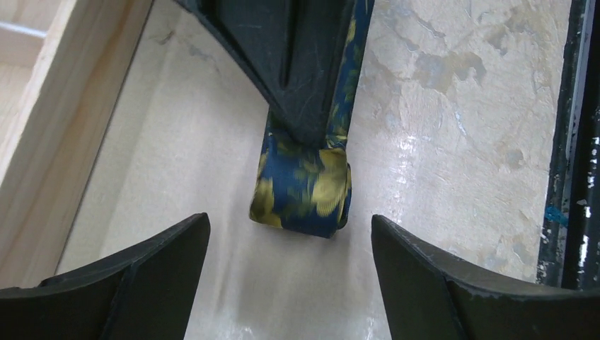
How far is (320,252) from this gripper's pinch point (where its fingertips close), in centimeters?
3.9

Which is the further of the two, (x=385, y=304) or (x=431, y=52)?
(x=431, y=52)

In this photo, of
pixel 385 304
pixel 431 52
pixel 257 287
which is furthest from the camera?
pixel 431 52

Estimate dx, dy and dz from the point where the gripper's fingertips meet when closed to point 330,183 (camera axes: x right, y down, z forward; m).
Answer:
(0.020, -0.019, -0.005)

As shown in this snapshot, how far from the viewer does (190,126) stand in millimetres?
183

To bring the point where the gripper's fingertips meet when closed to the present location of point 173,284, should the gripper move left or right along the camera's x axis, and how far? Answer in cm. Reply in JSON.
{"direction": "left", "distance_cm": 3.9}

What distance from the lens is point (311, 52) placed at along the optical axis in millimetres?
125

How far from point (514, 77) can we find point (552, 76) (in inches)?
1.05

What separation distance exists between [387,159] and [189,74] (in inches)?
5.24

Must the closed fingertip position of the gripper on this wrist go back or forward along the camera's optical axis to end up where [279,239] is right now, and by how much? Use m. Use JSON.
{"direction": "forward", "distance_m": 0.027}

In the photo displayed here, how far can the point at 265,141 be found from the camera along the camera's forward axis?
15.2 centimetres

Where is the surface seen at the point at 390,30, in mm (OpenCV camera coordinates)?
(58, -94, 202)

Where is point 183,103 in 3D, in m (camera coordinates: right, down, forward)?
(-0.073, -0.041, 0.185)

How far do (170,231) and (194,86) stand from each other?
0.105 metres

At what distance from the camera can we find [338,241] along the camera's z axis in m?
0.177

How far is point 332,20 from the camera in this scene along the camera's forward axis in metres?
0.114

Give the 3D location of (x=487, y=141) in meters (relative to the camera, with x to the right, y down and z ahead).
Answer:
(0.116, -0.019, 0.192)

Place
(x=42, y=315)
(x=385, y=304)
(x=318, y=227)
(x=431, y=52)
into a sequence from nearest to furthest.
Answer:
1. (x=42, y=315)
2. (x=385, y=304)
3. (x=318, y=227)
4. (x=431, y=52)

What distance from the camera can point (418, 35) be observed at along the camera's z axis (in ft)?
0.665

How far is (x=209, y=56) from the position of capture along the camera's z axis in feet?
0.628

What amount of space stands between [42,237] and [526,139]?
28.6cm

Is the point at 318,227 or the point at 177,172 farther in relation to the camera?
the point at 177,172

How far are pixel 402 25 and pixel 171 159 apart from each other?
0.562ft

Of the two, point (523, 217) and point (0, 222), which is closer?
point (0, 222)

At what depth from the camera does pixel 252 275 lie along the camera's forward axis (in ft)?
0.560

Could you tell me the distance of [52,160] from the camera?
14.6 cm

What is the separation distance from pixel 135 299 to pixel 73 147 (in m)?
0.115
